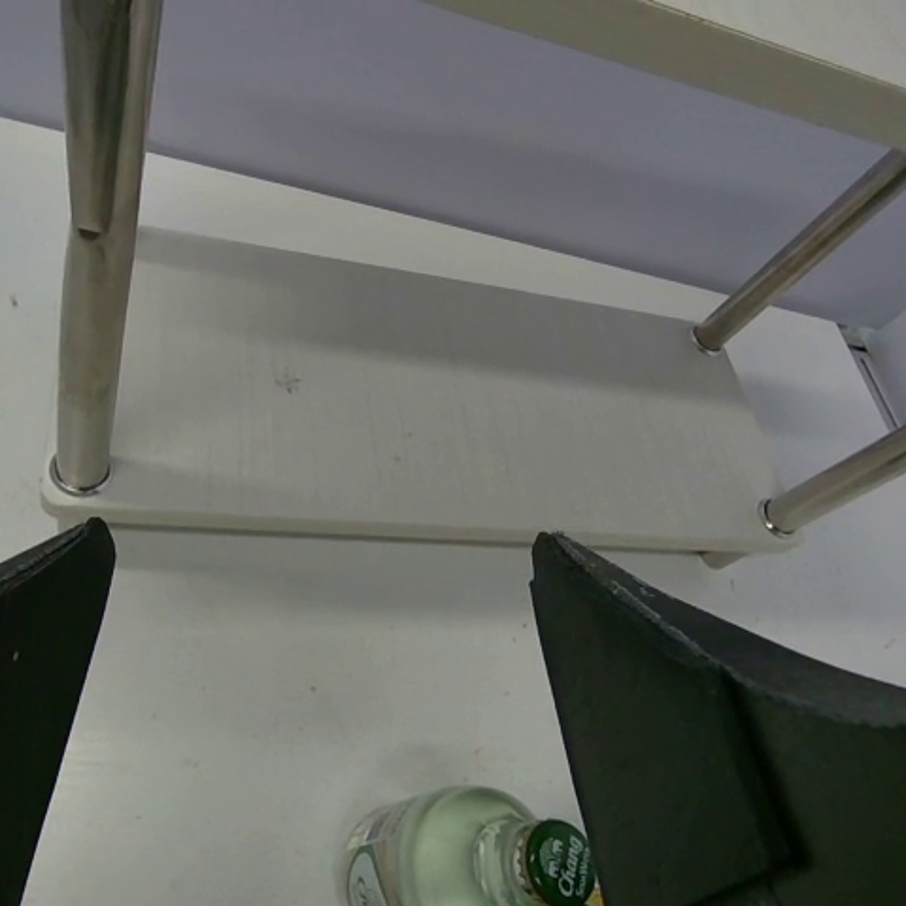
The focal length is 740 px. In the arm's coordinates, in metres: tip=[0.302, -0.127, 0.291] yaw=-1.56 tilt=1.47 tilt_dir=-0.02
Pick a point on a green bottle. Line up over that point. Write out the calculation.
Green bottle: pixel (457, 844)
Where the gripper would land: (147, 781)
Offset right in the image ≈ 0.101 m
Offset up in the image ≈ -0.037 m
Image right, in the arm's axes = (cos(yaw), sin(yaw)) = (cos(-1.56), sin(-1.56)) = (0.011, -1.000)
Image up, in the arm's axes = (-sin(yaw), cos(yaw)) = (1.000, 0.011)
Move = offset right × image right + offset up × image up = 0.101 × (0.011, -1.000) + (-0.037) × (1.000, 0.011) = (-0.036, -0.101) m
Target = tip + move = (0.302, -0.127) + (-0.036, -0.101) = (0.266, -0.228) m
Length of the move = √((-0.036)² + (-0.101)²) = 0.107 m
Lined up before moving (within 0.02 m)? 0.107 ≥ 0.02, so no
